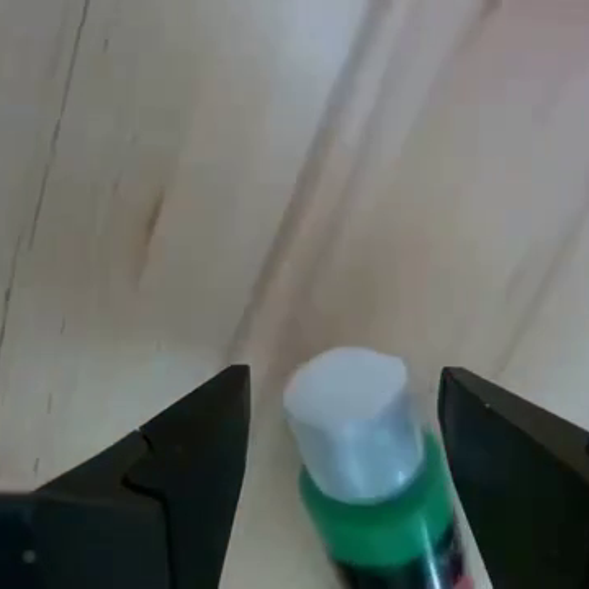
TCP centering move for the bottle located at [373, 476] - 0.005m right, then 0.016m down
TCP centering move for the white cap located at [355, 427] - 0.001m right, then 0.004m down
depth at the bottle located at [373, 476] - 0.107m
the white cap located at [355, 427] depth from viewpoint - 0.104m
